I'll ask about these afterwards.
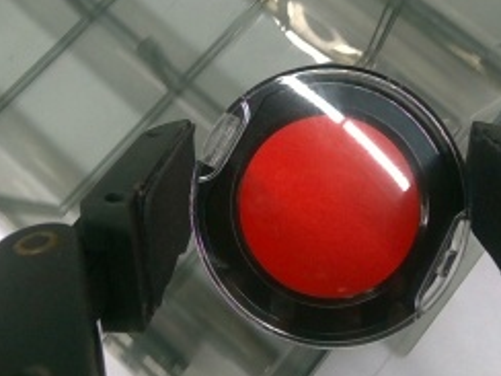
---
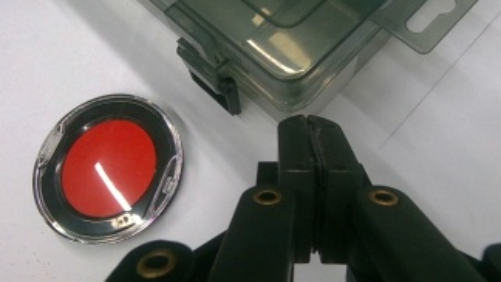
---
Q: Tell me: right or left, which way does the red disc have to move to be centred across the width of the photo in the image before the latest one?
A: left
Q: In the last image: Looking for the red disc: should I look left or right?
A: left
